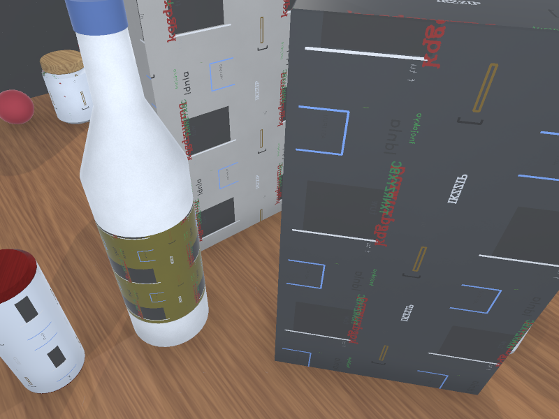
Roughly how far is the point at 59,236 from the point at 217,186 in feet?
0.707

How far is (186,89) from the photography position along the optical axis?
0.360m

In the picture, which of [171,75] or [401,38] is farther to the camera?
[171,75]

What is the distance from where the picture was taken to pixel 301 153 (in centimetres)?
23.4

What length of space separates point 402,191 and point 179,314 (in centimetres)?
23.4

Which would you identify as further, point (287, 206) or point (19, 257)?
point (19, 257)

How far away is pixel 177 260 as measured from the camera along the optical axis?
0.332 m

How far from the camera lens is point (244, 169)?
46.1 cm

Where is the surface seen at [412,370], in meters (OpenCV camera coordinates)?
(0.116, 0.141, 0.363)

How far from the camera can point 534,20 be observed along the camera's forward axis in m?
0.183

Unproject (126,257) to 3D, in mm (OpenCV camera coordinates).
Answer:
(-116, 36, 315)

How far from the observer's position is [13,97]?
2.154 ft

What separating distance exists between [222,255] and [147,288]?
0.511 feet

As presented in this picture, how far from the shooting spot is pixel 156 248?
31.1 cm

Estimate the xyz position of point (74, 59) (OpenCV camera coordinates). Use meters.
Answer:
(-0.320, -0.234, 0.647)

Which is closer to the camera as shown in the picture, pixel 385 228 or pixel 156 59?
pixel 385 228

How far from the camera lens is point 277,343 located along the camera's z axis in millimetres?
370

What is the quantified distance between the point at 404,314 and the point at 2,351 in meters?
0.304

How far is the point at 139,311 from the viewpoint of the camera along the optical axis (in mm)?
364

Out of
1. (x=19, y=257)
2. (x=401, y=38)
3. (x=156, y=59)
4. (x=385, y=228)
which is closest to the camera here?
(x=401, y=38)

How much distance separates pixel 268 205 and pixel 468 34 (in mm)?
366

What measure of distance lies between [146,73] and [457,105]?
24.6cm

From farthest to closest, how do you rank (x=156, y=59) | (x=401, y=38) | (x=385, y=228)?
(x=156, y=59) → (x=385, y=228) → (x=401, y=38)
